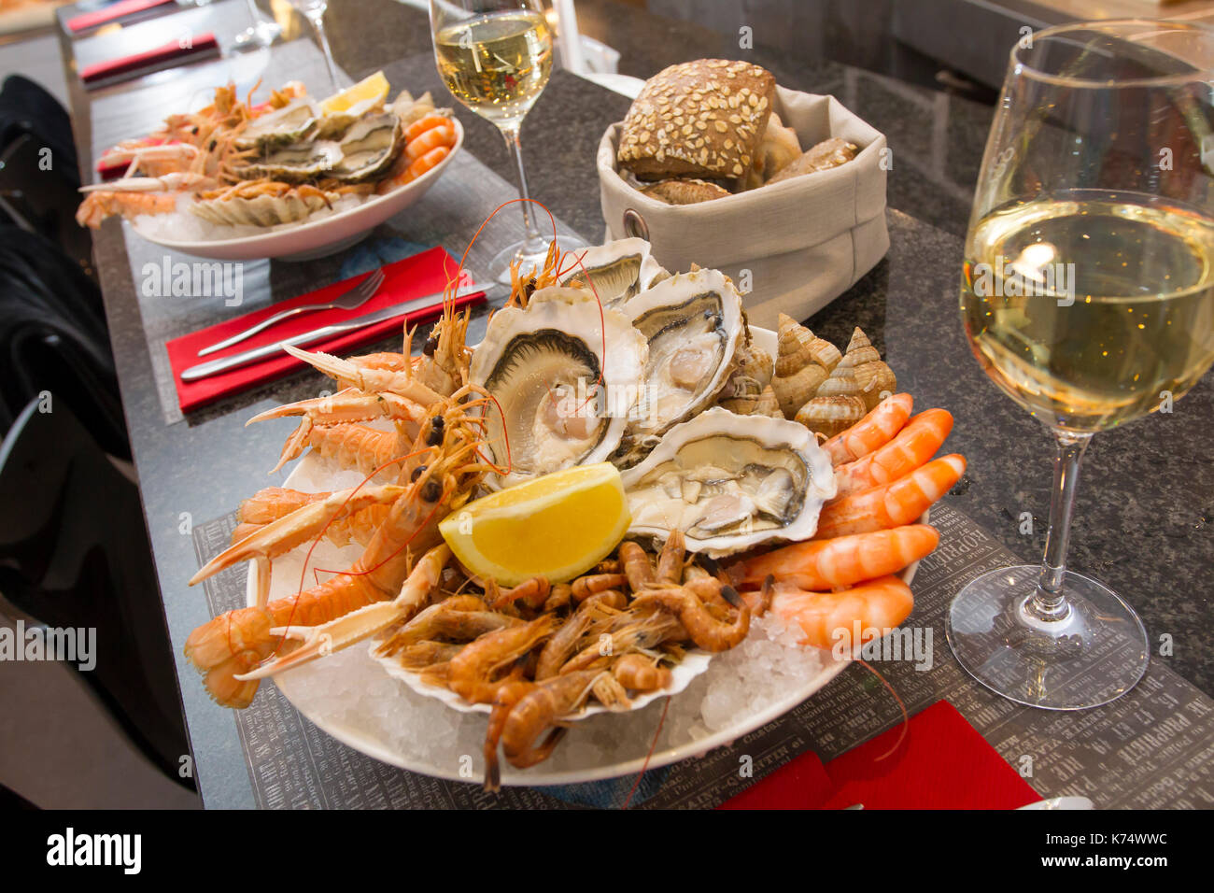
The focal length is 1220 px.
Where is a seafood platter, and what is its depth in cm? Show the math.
Pixel: (581, 530)
Edges: (192, 633), (951, 427)
Size in the image = sqrt((951 - 192)**2 + (633 - 427)**2) = 786 px
Physical size ~ 34.9 cm
Depth = focal length * physical size / size in the image = 1220 * 34.9 / 786 = 54.2 cm
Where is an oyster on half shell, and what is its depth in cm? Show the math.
Pixel: (729, 483)
Edges: (626, 492), (832, 473)
Size in the image = sqrt((832 - 626)**2 + (492 - 473)**2) = 207 px
Physical size ~ 9.4 cm
Depth = focal length * physical size / size in the image = 1220 * 9.4 / 207 = 55.4 cm
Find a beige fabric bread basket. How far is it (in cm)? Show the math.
Pixel: (772, 218)
Edges: (610, 234), (884, 208)
Size in the image = sqrt((884 - 610)**2 + (234 - 208)**2) = 275 px
Physical size ~ 16.8 cm
Depth = focal length * physical size / size in the image = 1220 * 16.8 / 275 = 74.5 cm
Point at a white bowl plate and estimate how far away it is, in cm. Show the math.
Pixel: (587, 744)
Edges: (277, 677), (821, 687)
Size in the image = sqrt((821 - 277)**2 + (687 - 677)**2) = 544 px
Physical size ~ 22.1 cm
Depth = focal length * physical size / size in the image = 1220 * 22.1 / 544 = 49.6 cm
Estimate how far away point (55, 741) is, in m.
1.154
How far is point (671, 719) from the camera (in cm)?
49.3
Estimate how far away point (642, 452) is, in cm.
57.6
